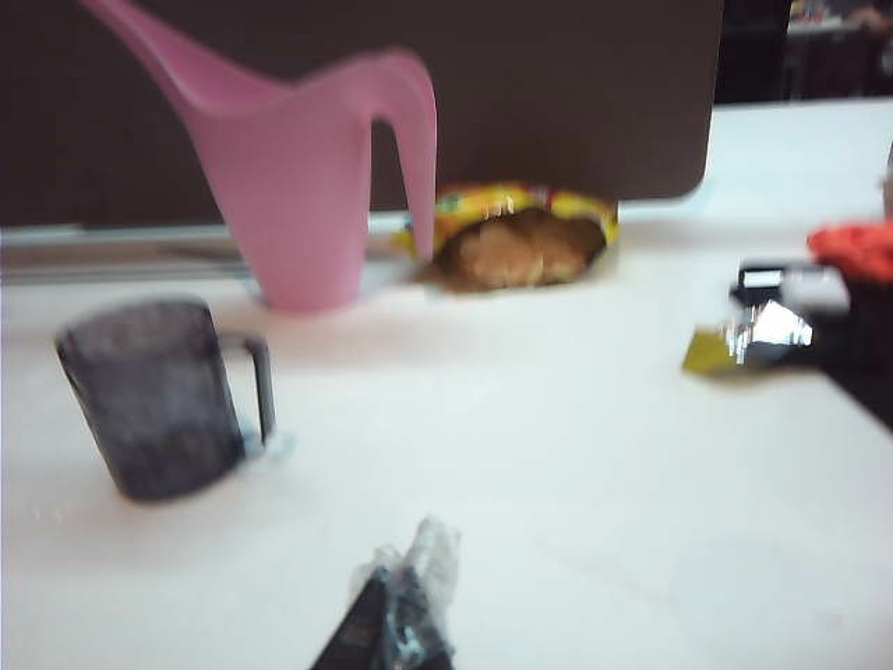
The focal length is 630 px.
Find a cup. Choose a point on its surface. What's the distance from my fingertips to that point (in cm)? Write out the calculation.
Where the fingertips would meet: pixel (395, 580), depth ≈ 9.6 cm
Cup: pixel (144, 369), depth ≈ 32.2 cm
Ahead = object depth - fingertip depth = 32.2 - 9.6 = 22.6 cm
Right of the fingertips ≈ -14.8 cm
Down from the fingertips ≈ -1.9 cm
Straight-line distance = sqrt(ahead^2 + right^2 + down^2) = sqrt(22.6^2 + (-14.8)^2 + (-1.9)^2) = 27.1 cm
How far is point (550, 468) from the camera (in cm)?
36.2
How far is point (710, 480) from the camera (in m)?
0.343
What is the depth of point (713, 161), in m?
0.957
